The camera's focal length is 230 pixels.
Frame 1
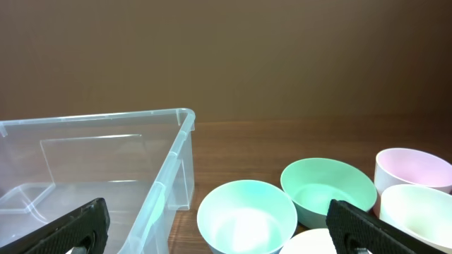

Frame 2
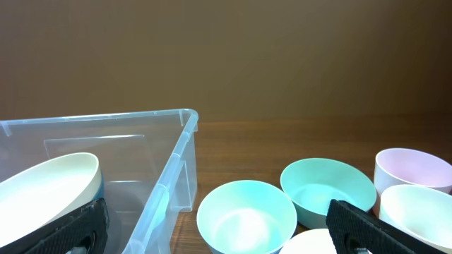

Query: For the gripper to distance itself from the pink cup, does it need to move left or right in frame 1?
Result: left
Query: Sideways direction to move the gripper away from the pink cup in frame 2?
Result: left
